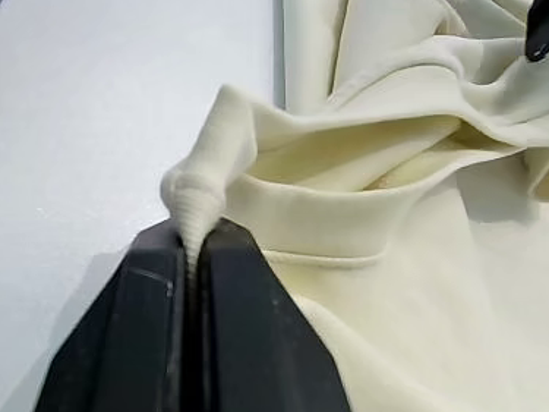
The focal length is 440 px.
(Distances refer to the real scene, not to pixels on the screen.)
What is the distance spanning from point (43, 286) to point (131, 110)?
0.055 meters

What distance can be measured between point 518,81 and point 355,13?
0.067m

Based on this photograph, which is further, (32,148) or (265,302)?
(32,148)

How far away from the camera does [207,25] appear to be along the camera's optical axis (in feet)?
0.497

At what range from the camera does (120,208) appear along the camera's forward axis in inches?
4.30

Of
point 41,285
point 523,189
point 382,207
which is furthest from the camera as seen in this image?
point 523,189

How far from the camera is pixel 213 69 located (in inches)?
5.66

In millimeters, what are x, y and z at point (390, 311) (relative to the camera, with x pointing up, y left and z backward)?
(-29, -31, -132)

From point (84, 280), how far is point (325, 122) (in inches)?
2.99

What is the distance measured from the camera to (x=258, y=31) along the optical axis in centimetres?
16.2

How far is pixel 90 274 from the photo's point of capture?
0.101m

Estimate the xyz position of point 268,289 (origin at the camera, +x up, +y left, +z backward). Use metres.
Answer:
(-0.013, 0.001, -0.068)

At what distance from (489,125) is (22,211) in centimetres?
14.7

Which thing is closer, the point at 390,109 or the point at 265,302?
the point at 265,302

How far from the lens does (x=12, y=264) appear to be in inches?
3.70

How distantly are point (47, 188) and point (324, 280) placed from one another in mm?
76

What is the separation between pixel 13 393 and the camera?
85 millimetres

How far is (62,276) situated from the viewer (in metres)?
0.098

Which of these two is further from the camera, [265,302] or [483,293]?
[483,293]

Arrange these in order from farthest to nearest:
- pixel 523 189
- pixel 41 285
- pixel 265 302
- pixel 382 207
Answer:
pixel 523 189
pixel 382 207
pixel 41 285
pixel 265 302

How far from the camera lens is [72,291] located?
3.86 inches

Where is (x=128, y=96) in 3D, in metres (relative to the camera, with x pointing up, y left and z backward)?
(0.032, 0.043, -0.124)

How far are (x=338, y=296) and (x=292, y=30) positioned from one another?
9.8 centimetres
